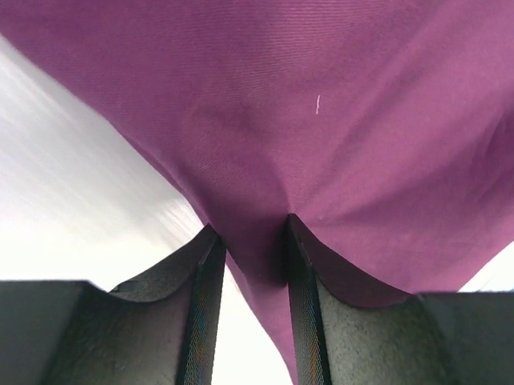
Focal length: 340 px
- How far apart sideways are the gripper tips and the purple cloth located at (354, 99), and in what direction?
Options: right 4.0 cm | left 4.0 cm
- right 4.0 cm
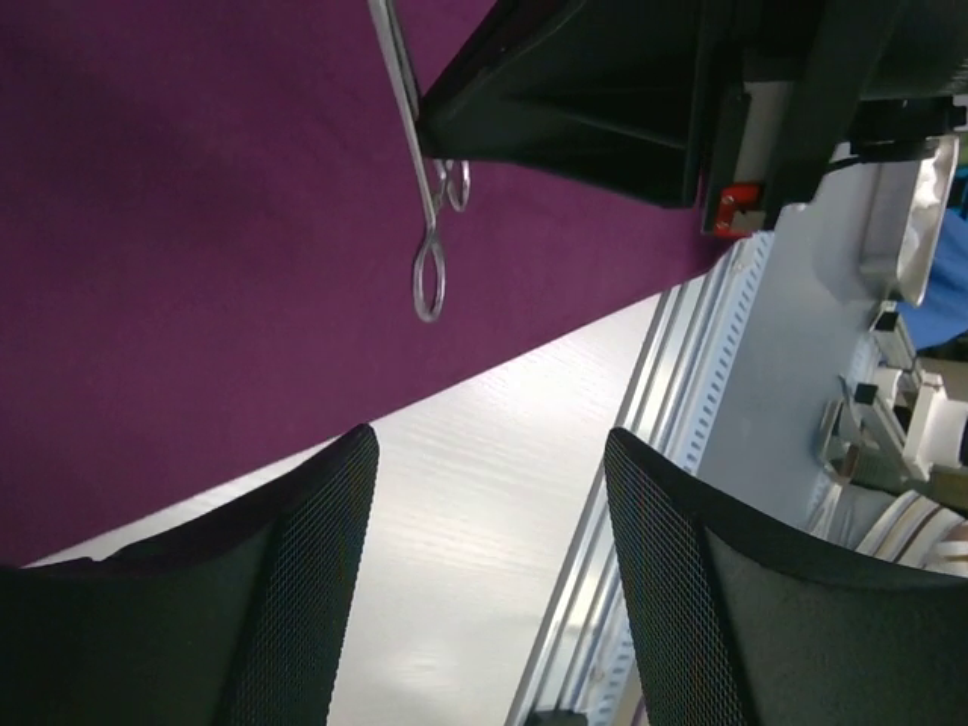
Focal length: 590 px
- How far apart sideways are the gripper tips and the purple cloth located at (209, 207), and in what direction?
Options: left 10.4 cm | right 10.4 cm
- left 10.4 cm
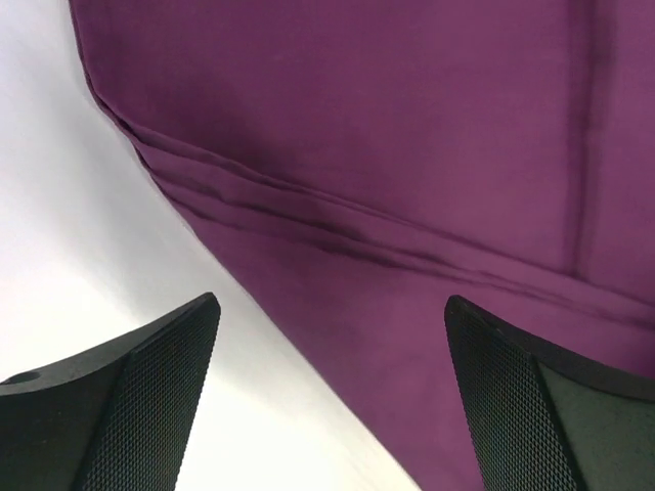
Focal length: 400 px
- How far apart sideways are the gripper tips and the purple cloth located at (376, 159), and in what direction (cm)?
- Right 1.8 cm
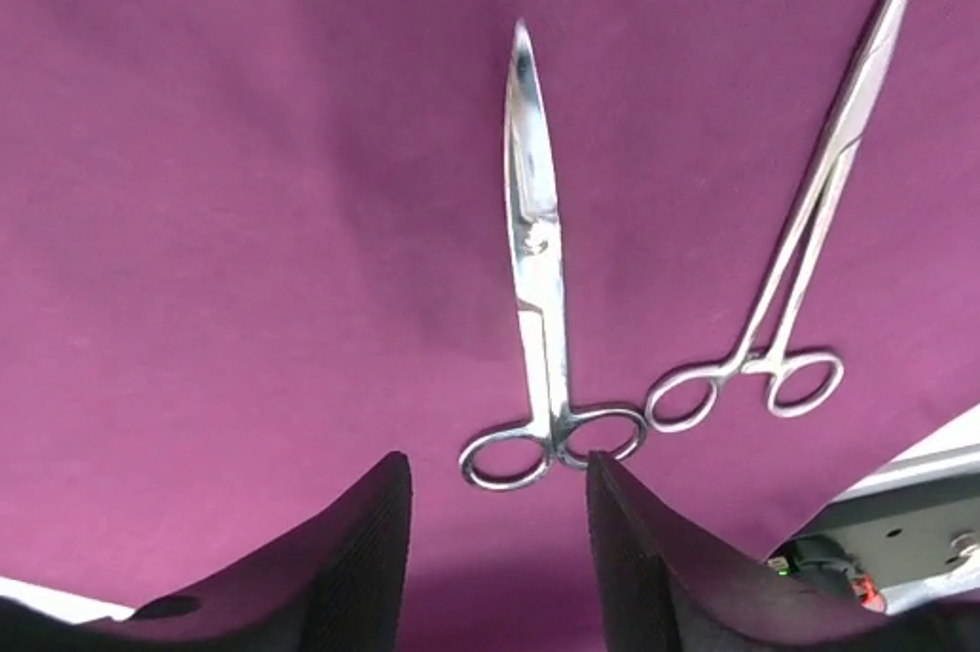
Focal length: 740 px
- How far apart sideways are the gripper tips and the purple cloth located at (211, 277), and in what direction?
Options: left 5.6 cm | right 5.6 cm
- left 5.6 cm
